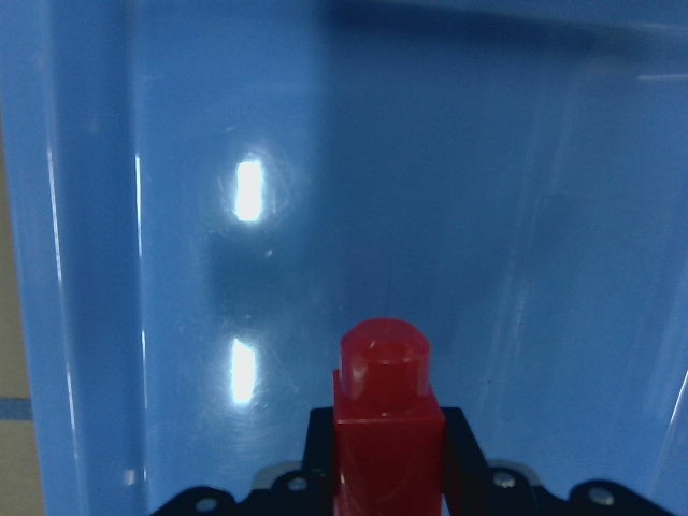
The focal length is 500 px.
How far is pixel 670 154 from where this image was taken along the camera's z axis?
0.180 metres

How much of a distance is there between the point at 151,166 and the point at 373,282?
0.086 m

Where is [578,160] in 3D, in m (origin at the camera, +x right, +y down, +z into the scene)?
(0.082, -0.035, 0.177)

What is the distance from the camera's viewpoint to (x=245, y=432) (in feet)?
0.646

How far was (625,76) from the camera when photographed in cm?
17.0

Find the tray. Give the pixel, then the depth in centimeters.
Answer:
(323, 161), 16.9 centimeters

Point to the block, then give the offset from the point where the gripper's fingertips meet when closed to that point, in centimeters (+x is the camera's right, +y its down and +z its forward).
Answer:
(388, 415), offset (-0.1, -1.6, -2.8)

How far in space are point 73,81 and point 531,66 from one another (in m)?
0.142

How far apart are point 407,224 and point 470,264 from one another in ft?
0.093

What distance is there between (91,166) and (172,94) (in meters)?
0.034

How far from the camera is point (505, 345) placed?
0.636 ft

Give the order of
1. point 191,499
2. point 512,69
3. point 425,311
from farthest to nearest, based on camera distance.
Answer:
point 425,311
point 512,69
point 191,499

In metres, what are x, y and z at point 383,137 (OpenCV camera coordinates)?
(0.012, -0.041, 0.168)

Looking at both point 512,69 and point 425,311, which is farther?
point 425,311

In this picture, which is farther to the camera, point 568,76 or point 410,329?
point 568,76

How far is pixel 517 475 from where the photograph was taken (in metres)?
0.114

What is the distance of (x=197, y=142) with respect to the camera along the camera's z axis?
6.48 inches

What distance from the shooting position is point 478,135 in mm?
171

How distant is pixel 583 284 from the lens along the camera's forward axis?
18.9 centimetres
